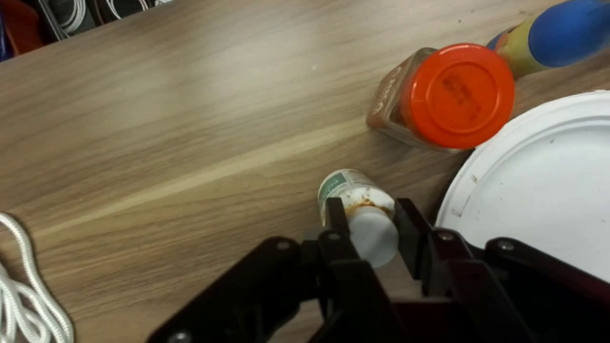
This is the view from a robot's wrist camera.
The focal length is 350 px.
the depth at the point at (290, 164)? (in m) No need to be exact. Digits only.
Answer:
0.26
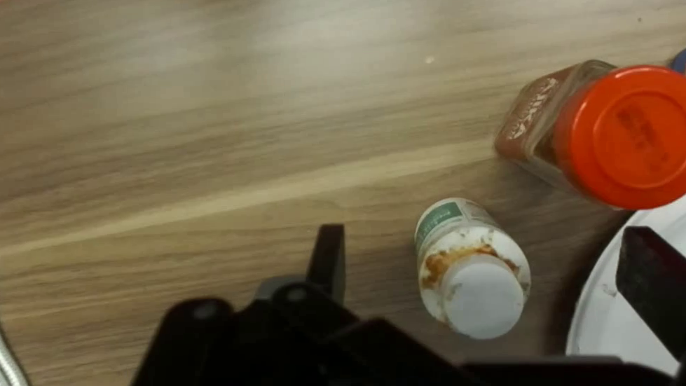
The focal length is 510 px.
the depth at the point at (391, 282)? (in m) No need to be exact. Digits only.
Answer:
0.27
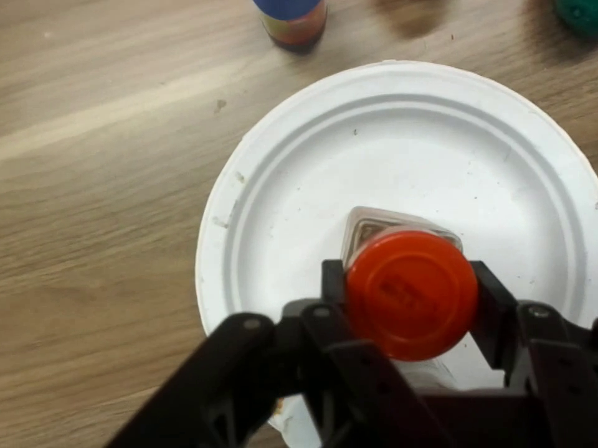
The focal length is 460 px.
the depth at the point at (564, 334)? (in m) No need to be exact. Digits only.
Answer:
0.11
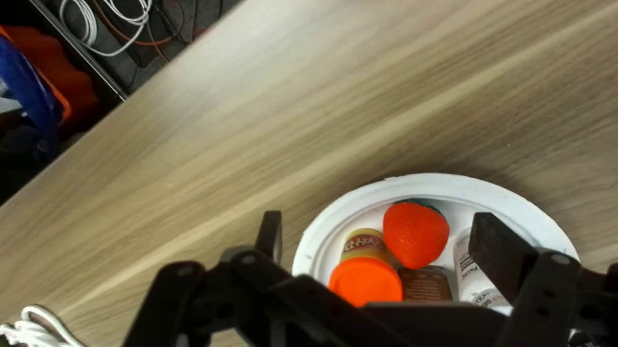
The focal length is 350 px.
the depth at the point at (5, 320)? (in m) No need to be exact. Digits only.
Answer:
0.44
